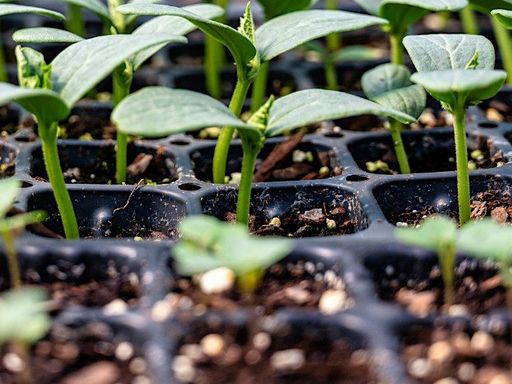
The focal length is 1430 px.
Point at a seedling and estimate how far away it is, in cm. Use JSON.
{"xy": [253, 133], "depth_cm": 33.7}
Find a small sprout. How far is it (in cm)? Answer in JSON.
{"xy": [227, 250], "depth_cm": 30.7}
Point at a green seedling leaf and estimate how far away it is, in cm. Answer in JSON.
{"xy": [322, 110], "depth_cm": 33.6}
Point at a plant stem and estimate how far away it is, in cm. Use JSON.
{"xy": [461, 163], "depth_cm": 36.3}
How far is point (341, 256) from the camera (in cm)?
33.9
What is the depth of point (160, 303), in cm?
32.4
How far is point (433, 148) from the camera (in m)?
0.431
